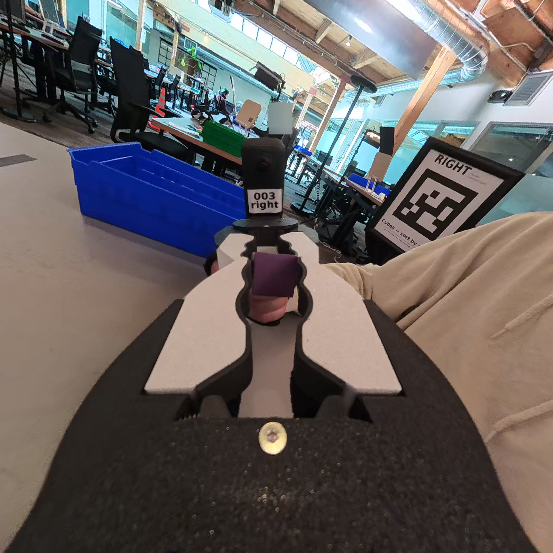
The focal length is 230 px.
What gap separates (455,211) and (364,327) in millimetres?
731

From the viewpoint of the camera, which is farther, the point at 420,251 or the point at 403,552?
the point at 420,251

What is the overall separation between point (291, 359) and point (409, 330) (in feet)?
0.770

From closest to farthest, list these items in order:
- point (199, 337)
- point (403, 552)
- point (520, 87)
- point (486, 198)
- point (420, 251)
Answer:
point (403, 552), point (199, 337), point (420, 251), point (486, 198), point (520, 87)

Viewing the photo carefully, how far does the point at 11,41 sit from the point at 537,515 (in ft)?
13.592

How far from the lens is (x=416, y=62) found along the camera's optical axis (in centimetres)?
339.1

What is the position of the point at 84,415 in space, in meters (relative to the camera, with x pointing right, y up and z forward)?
(-0.047, -0.034, 0.056)

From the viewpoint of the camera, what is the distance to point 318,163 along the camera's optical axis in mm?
4154

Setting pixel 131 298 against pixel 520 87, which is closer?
pixel 131 298

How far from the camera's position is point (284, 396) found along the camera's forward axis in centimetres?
28.2

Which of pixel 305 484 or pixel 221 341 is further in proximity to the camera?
pixel 221 341

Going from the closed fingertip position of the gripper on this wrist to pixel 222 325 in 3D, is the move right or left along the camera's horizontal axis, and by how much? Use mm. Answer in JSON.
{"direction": "left", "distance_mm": 18}

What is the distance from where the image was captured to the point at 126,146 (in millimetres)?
469

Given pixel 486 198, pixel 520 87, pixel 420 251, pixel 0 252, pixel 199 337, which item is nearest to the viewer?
pixel 199 337

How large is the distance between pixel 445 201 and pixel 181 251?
27.23 inches

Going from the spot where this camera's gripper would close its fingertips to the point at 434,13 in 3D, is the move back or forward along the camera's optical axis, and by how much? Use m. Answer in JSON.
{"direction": "forward", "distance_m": 2.483}

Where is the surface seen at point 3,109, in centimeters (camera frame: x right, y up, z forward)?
(-268.1, 164.7, 228.2)

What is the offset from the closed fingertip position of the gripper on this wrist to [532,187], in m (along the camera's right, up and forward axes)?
(3.386, 1.168, 2.922)

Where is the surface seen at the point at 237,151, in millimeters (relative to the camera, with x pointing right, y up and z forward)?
(-267, 863, 1597)

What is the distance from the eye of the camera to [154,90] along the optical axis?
4760 millimetres

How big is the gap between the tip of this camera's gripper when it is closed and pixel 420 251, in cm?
43.2

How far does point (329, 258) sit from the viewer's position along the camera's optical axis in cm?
281.0

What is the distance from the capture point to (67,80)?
8.129 feet

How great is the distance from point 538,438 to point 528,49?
534.4 cm

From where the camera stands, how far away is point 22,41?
100.64 inches

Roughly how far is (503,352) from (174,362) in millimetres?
408

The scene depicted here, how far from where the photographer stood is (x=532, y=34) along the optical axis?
9.625ft
